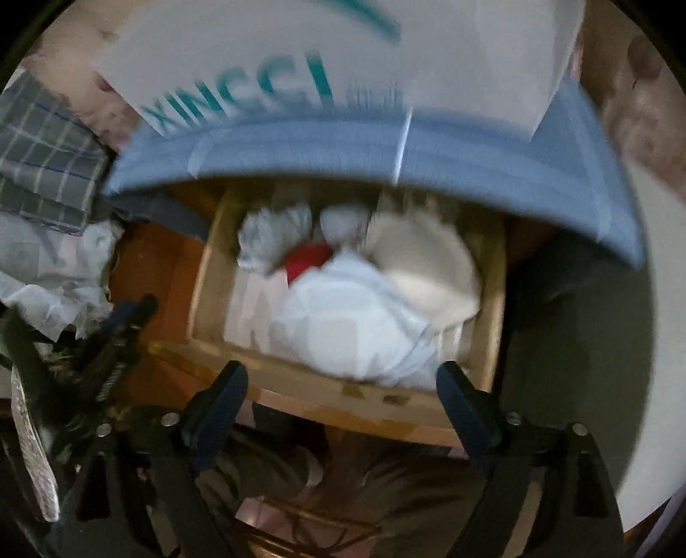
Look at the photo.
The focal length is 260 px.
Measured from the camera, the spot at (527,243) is 22.3 cm away.
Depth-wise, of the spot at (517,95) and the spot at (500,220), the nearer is the spot at (517,95).
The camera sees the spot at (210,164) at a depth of 12.8 cm.
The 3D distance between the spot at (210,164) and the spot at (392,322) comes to 19.7 cm.
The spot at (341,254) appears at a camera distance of 25.3 cm.
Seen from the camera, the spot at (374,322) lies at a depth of 24.2 cm.
